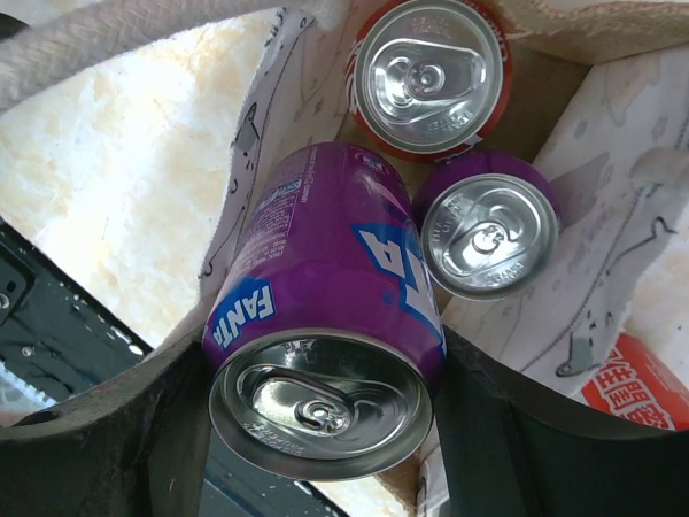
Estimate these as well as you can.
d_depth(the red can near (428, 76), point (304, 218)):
4.4cm
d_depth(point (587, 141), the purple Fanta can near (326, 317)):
12.3cm
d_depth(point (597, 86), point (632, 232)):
6.9cm
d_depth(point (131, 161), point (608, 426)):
25.3cm
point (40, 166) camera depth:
33.1cm
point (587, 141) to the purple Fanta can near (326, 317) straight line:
18.6cm
